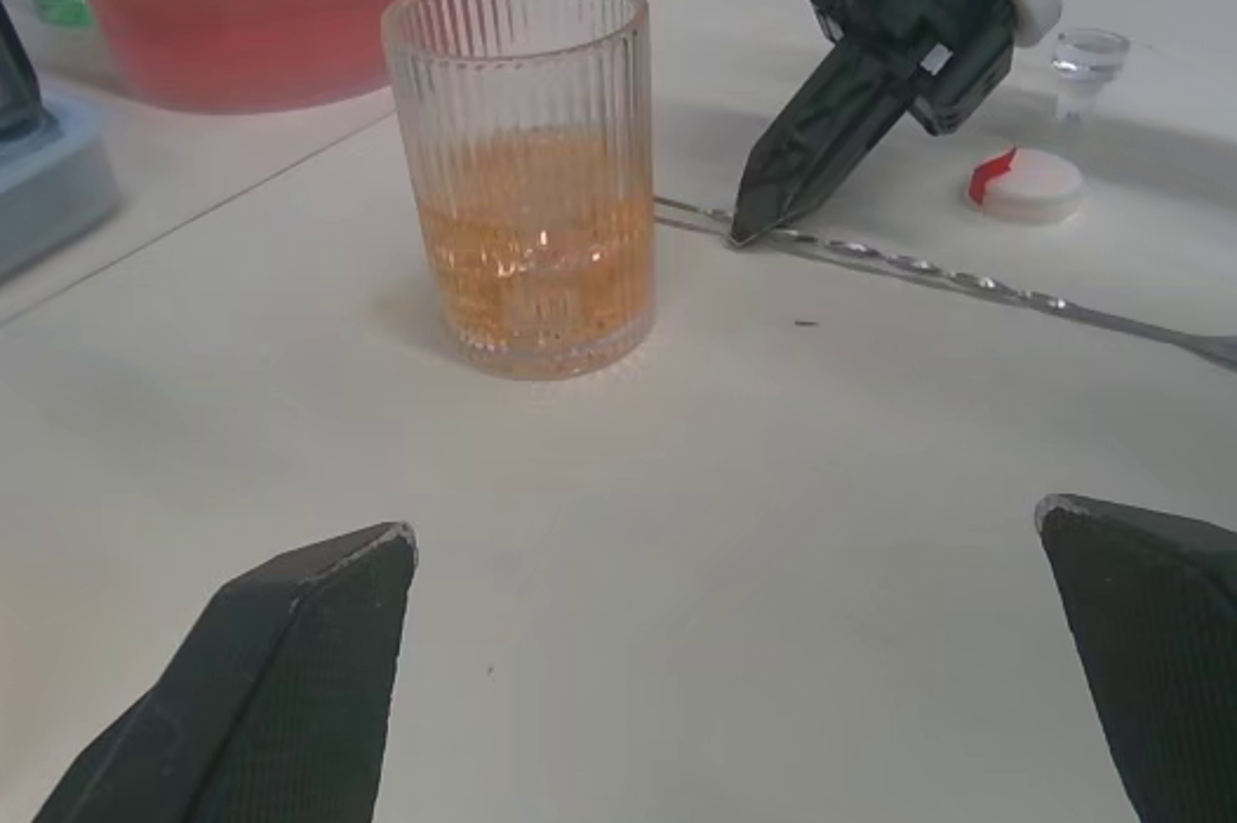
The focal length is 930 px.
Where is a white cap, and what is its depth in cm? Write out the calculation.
Pixel: (1028, 186)
Endpoints: (973, 180), (1083, 191)
Span in pixels = √((1083 - 973)² + (191 - 180)²) = 111 px
True span ≈ 3.8 cm
Distance = focal length · true span / span in pixels = 930 · 3.8 / 111 = 31.8 cm
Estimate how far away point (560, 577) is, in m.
0.214
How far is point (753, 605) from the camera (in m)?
0.205
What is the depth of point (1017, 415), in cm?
24.8
